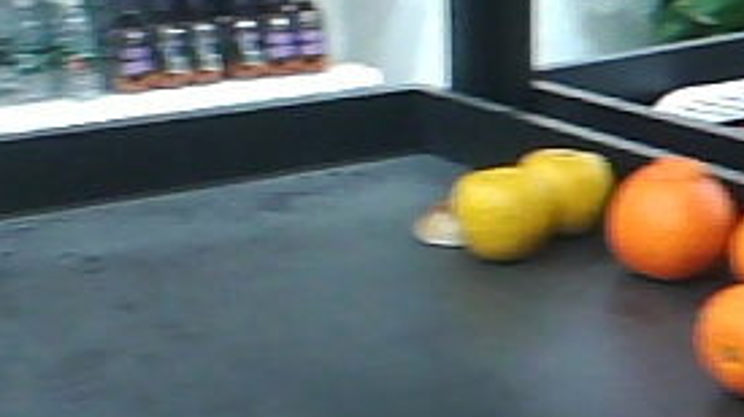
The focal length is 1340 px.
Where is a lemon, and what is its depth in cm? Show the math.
Position in the image: (501, 209)
Endpoints: (459, 222), (554, 203)
Apparent size = sqrt((554 - 459)**2 + (222 - 203)**2) = 97 px
True size ~ 8.1 cm
Depth = focal length * true size / apparent size = 1340 * 8.1 / 97 = 111.9 cm
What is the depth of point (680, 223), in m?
1.006
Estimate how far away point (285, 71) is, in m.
3.067
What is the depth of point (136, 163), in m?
1.265
